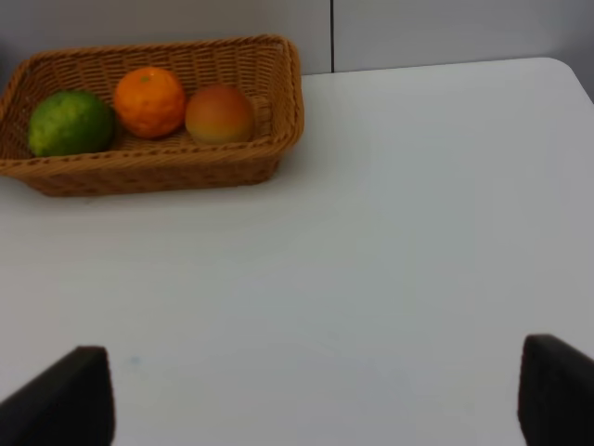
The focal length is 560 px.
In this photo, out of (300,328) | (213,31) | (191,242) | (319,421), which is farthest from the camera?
(213,31)

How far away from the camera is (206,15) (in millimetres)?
619

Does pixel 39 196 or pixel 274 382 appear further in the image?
pixel 39 196

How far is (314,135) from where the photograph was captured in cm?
60.5

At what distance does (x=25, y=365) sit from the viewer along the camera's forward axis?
17.16 inches

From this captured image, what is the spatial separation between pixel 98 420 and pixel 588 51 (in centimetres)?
72.7

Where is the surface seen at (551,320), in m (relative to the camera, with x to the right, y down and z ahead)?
(0.194, 0.071, 0.429)

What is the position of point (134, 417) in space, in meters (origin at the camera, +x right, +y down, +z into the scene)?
(-0.114, 0.135, 0.400)

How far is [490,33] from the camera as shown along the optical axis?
65.1 cm

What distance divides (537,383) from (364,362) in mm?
313

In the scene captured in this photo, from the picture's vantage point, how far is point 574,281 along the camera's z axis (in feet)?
1.482

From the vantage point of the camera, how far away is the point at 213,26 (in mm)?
629

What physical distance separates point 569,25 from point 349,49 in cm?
25.2

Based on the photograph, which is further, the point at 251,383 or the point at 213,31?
the point at 213,31

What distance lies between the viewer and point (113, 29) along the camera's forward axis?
62.7 cm

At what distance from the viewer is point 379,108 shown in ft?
2.065

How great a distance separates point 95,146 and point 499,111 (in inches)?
16.68
